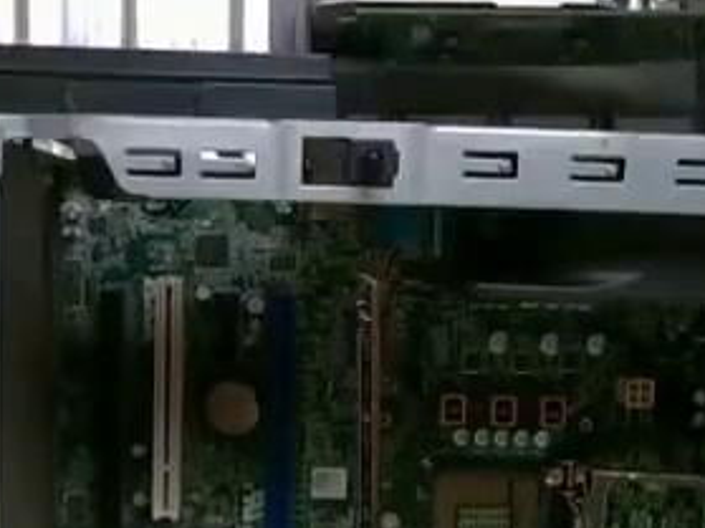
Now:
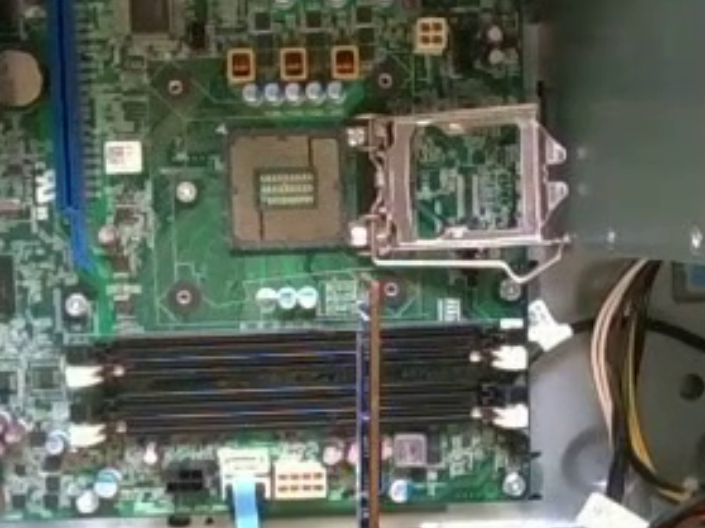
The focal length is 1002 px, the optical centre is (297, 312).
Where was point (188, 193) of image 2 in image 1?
[391, 522]
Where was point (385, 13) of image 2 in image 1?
[591, 361]
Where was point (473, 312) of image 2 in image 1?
out of view
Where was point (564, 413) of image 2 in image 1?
out of view
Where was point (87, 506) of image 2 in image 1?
out of view
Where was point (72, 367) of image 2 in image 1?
out of view
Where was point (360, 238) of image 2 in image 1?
out of view
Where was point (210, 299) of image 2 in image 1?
out of view
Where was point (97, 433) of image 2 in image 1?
out of view
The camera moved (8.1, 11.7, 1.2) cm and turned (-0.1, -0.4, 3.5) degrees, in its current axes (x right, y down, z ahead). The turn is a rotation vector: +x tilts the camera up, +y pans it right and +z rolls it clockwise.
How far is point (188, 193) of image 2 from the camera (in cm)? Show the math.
In image 1: (391, 522)
Lens distortion: small
Corrected for the turn = (391, 522) rotated by (0.1, 0.4, -3.5) degrees = (411, 514)
Shift in y = 514 - 193 = 321 px
Pixels from centre = 514 - 312 = 202 px
Depth = (focal length * move down - pixels from centre * move ahead) / shift = (1002 * 11.7 - 202 * 1.2) / 321 = (11723.4 - 242.4) / 321 = 11481 / 321 = 35.8 cm
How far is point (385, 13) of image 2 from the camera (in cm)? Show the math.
In image 1: (591, 361)
Lens distortion: small
Corrected for the turn = (591, 361) rotated by (0.1, 0.4, -3.5) degrees = (601, 341)
Shift in y = 341 - 13 = 328 px
Pixels from centre = 341 - 312 = 29 px
Depth = (focal length * move down - pixels from centre * move ahead) / shift = (1002 * 11.7 - 29 * 1.2) / 328 = (11723.4 - 34.8) / 328 = 11688.6 / 328 = 35.6 cm
